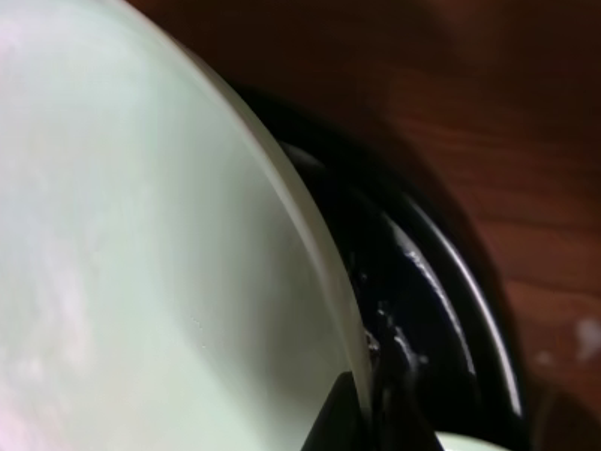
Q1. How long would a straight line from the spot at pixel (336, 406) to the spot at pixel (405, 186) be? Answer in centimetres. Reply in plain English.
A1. The distance of the spot at pixel (336, 406) from the spot at pixel (405, 186) is about 16.0 centimetres.

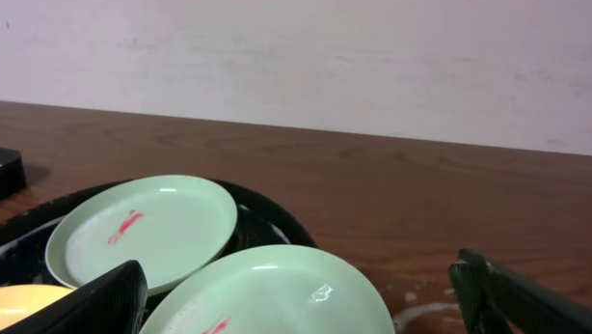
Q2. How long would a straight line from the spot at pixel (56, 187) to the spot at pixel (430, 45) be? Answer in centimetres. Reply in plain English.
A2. The distance of the spot at pixel (56, 187) from the spot at pixel (430, 45) is about 61.0 centimetres.

